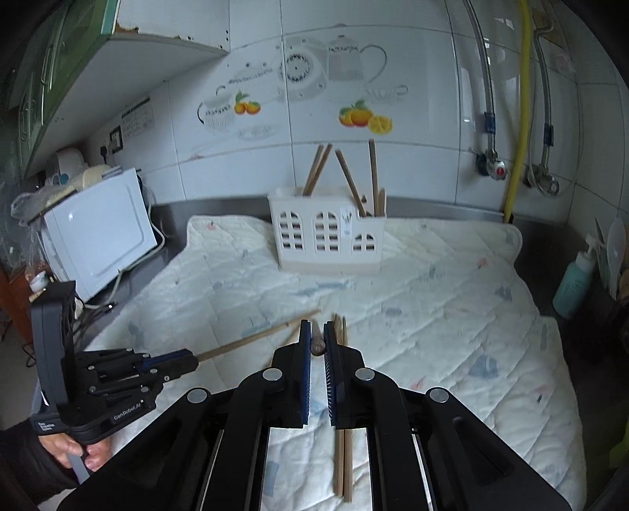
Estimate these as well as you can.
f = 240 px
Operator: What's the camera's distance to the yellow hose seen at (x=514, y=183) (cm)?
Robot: About 33.0cm
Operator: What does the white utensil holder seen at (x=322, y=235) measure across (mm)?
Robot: About 188mm
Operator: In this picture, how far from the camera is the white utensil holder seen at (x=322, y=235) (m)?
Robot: About 0.397m
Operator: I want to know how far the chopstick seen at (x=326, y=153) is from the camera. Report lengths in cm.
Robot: About 31.1cm
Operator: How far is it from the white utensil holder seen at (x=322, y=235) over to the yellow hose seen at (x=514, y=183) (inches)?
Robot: About 15.8in
